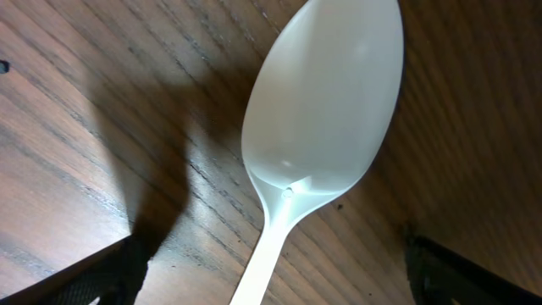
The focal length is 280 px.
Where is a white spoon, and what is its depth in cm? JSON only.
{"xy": [326, 89], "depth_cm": 7.3}
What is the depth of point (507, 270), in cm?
10.6
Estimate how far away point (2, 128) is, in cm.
7.6
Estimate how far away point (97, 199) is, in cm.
8.7
